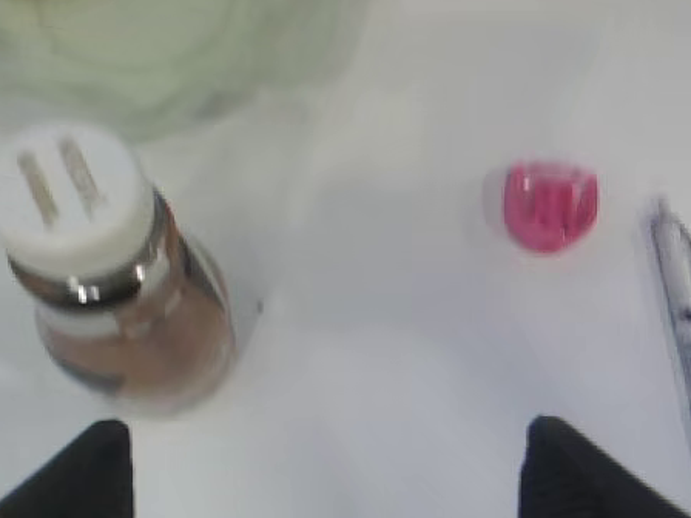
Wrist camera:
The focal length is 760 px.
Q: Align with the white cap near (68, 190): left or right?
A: left
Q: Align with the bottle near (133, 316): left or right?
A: left
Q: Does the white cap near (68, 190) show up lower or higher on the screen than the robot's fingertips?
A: higher
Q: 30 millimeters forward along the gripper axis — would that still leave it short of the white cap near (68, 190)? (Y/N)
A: Y
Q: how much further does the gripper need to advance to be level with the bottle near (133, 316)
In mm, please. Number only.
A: 71
